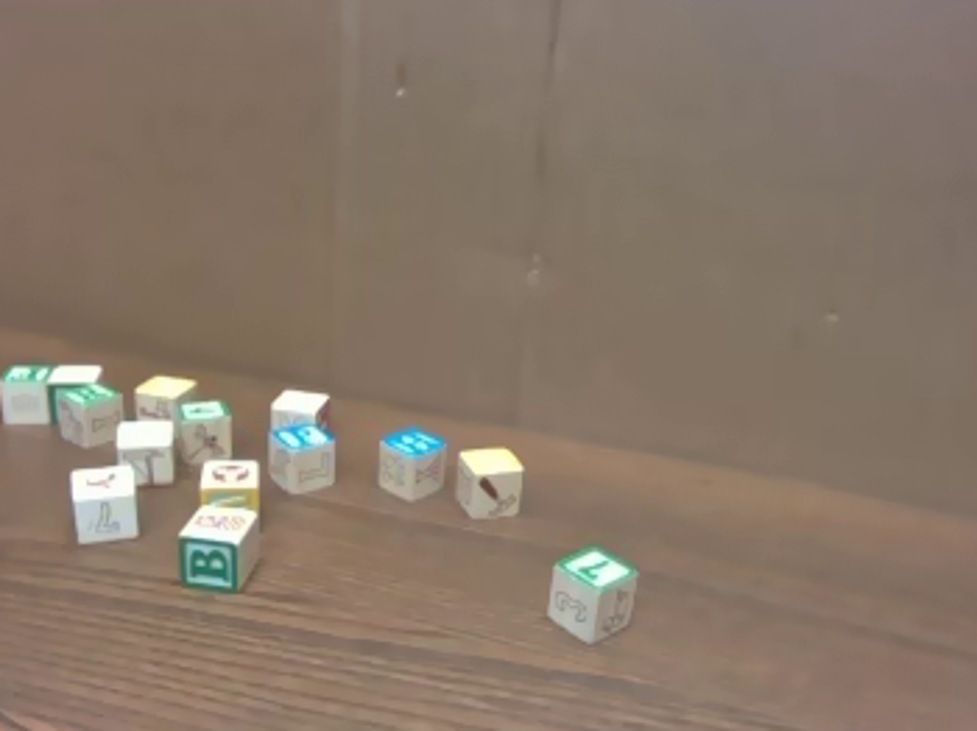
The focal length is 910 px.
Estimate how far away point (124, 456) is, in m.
0.523
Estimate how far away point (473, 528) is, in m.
0.518
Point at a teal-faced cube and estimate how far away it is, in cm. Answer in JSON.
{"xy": [414, 453], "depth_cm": 53.0}
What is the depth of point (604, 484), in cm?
57.9
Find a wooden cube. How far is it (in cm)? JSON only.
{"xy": [221, 537], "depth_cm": 43.4}
